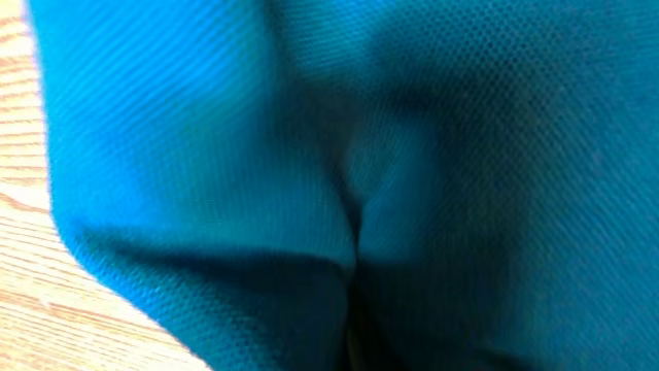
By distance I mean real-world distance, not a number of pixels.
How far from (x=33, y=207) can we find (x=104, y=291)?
0.222 feet

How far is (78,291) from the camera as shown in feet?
0.667

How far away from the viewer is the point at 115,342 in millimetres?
203

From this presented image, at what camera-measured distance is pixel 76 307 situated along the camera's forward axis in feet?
0.676

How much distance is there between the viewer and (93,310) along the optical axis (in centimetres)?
20.3

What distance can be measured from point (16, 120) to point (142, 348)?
15.4 centimetres

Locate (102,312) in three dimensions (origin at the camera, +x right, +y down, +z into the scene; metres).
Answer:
(-0.136, 0.078, 0.201)

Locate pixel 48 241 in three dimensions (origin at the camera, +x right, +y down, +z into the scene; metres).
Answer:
(-0.171, 0.036, 0.203)

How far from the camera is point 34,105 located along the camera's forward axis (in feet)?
0.623

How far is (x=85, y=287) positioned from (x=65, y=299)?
0.067ft

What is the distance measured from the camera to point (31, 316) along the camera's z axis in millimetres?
218

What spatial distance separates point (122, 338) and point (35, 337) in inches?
2.83

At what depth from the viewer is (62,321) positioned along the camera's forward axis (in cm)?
21.1

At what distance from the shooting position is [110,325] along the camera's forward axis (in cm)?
20.1

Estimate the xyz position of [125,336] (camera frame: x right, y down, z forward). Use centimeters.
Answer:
(-12.2, 9.2, 20.0)

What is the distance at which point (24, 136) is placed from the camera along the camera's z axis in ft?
0.641
